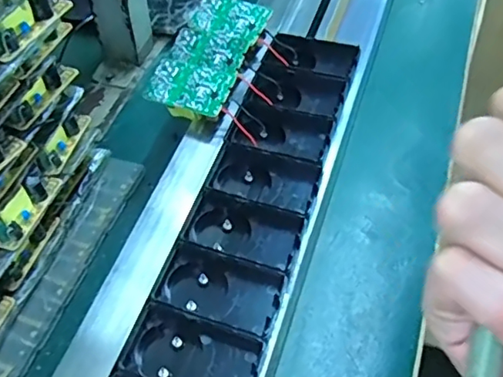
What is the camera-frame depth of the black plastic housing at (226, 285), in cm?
33.4
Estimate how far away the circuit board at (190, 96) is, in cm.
42.2
